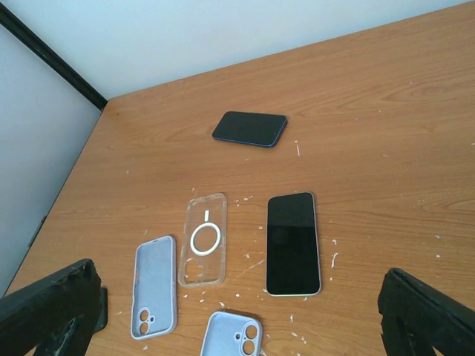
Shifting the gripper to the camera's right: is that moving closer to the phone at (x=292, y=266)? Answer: yes
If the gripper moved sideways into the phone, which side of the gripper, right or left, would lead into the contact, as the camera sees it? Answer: right
